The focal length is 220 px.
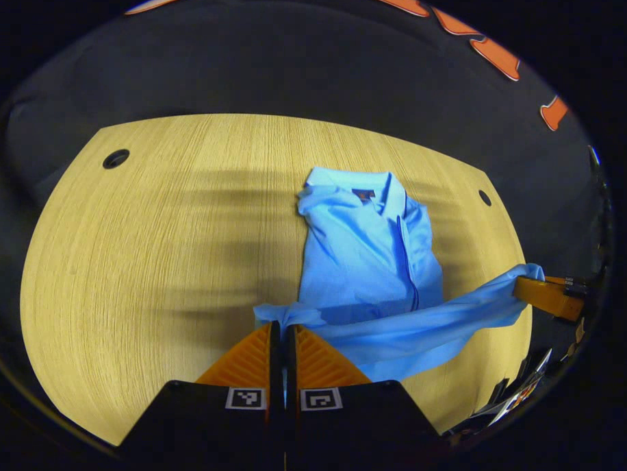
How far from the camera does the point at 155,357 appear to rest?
15.0 cm

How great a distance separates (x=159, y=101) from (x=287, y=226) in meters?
0.415

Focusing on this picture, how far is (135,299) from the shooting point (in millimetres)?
176

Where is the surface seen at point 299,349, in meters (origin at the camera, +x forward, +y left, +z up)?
(0.109, 0.006, -0.073)

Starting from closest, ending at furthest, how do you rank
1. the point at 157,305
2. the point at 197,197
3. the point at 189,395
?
the point at 189,395 → the point at 157,305 → the point at 197,197

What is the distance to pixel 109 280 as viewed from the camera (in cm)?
17.3

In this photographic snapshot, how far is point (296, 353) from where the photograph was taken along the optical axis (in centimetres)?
10.4

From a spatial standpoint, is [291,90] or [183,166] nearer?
[183,166]

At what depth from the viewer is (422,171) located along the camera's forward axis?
1.452 ft

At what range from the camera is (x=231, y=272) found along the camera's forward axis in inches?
8.96

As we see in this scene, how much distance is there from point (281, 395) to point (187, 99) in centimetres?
51.8

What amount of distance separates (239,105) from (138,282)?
40.9 cm

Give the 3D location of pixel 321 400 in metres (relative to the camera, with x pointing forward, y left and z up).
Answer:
(0.060, -0.006, -0.070)

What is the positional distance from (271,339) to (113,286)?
217mm

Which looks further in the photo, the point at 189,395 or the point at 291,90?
the point at 291,90

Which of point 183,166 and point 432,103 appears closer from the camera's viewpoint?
point 183,166

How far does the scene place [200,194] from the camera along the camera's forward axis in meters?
0.271

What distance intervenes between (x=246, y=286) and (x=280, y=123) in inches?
14.78

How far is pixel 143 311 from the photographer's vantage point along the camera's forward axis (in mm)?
172

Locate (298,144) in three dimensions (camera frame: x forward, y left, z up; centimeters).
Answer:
(37.8, 2.4, 19.4)

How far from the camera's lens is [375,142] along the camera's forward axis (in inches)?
17.85

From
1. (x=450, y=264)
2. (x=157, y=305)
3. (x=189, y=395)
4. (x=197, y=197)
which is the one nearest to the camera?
(x=189, y=395)

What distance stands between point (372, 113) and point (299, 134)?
17.5 cm
